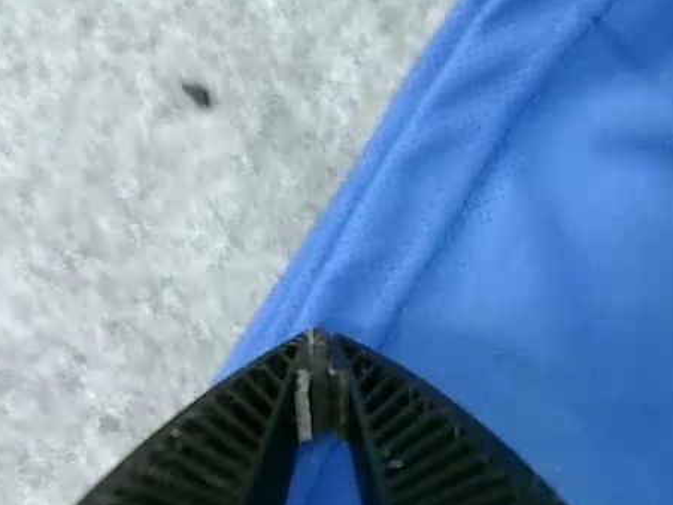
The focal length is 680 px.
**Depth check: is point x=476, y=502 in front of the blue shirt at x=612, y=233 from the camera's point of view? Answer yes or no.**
Yes.

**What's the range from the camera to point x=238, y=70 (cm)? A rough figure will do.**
Depth: 13 cm.

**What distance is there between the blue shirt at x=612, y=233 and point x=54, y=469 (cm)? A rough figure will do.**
~12 cm

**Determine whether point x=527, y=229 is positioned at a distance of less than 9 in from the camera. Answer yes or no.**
Yes.

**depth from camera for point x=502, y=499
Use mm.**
Its depth is about 83 mm.

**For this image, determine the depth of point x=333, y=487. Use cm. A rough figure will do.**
Maybe 13 cm.

